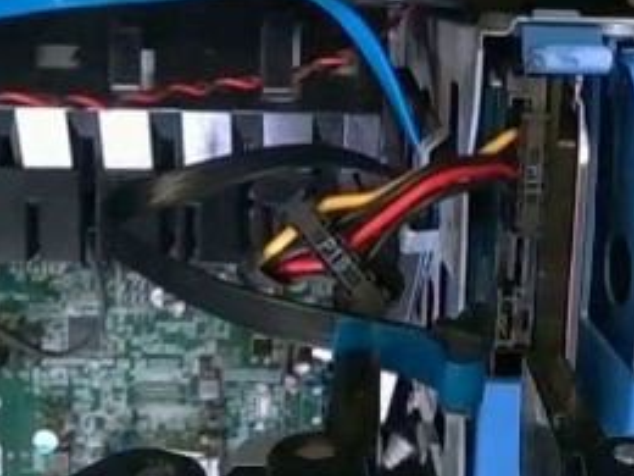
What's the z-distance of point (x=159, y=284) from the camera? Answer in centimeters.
That's 18.3 centimeters.
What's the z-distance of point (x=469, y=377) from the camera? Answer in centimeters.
That's 15.9 centimeters.
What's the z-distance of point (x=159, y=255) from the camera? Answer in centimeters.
That's 18.4 centimeters.
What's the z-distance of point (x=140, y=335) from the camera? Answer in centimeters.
That's 34.7 centimeters.
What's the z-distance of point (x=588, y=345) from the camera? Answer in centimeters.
That's 23.0 centimeters.
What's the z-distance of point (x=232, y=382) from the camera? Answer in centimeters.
That's 35.2 centimeters.
